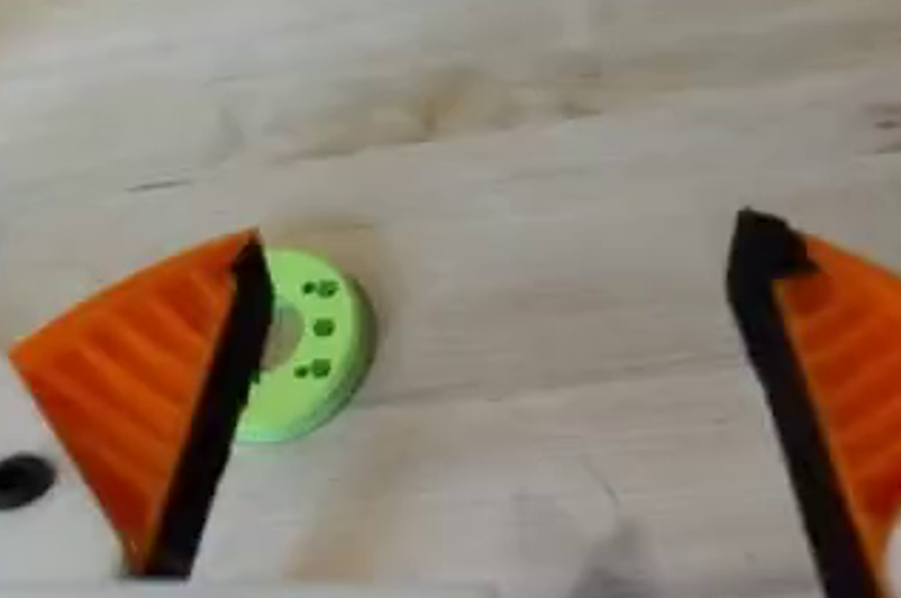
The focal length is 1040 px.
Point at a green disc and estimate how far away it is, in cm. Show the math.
Location: (303, 388)
Edge pixels: (296, 437), (325, 263)
Apparent span = sqrt((325 - 296)**2 + (437 - 263)**2) = 176 px
Actual span ~ 8.0 cm
Depth = focal length * actual span / apparent span = 1040 * 8.0 / 176 = 47.3 cm
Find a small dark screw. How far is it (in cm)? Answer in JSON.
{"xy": [24, 474], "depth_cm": 11.8}
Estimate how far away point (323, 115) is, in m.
0.562
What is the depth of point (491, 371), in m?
0.463
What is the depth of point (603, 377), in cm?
45.0
